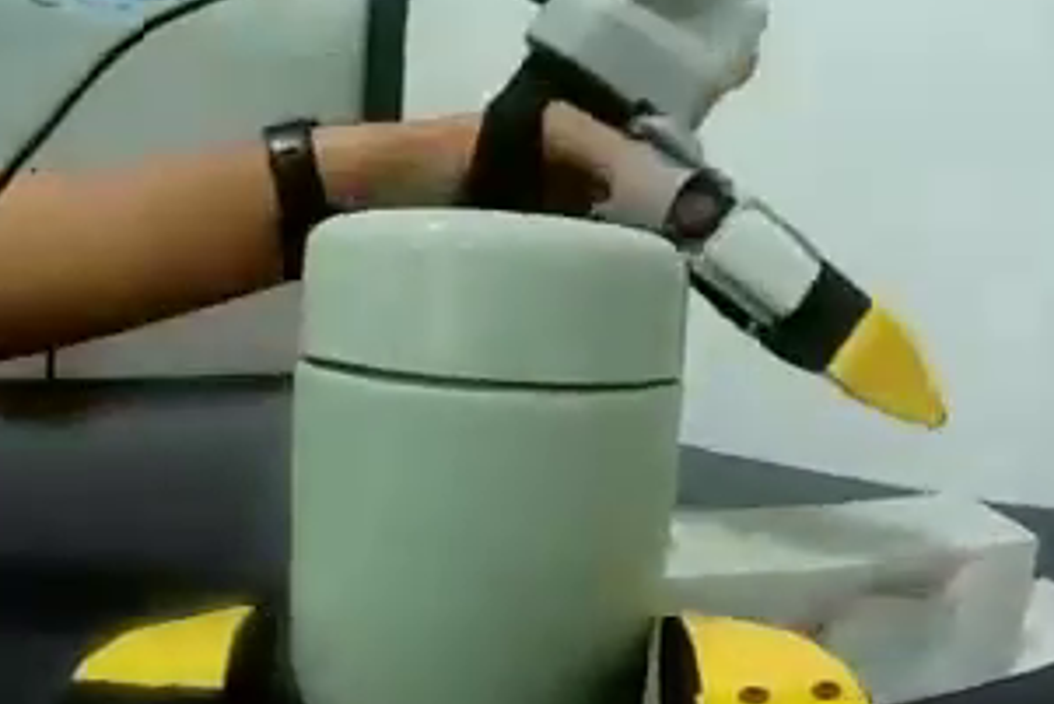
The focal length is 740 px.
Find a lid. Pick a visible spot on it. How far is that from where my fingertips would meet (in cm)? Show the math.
Where the fingertips would meet: pixel (538, 582), depth ≈ 12.8 cm
Lid: pixel (435, 295), depth ≈ 8.7 cm
Forward = object depth - fingertip depth = 8.7 - 12.8 = -4.1 cm
Right of the fingertips ≈ -1.6 cm
Down from the fingertips ≈ -5.4 cm
Total distance = √(forward² + right² + down²) = √((-4.1)² + (-1.6)² + (-5.4)²) = 7.0 cm
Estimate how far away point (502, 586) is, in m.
0.086
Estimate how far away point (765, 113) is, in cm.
63.5
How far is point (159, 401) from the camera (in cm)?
79.7
